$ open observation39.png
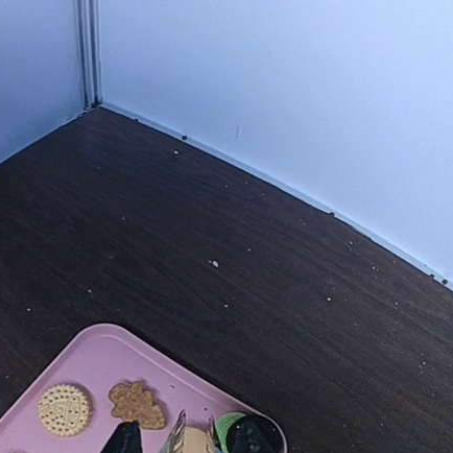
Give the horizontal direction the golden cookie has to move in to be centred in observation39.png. Right
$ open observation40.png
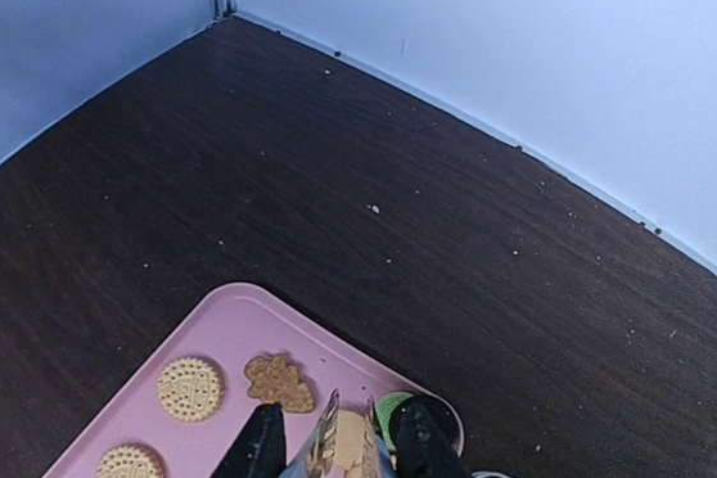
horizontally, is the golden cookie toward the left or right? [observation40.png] Left
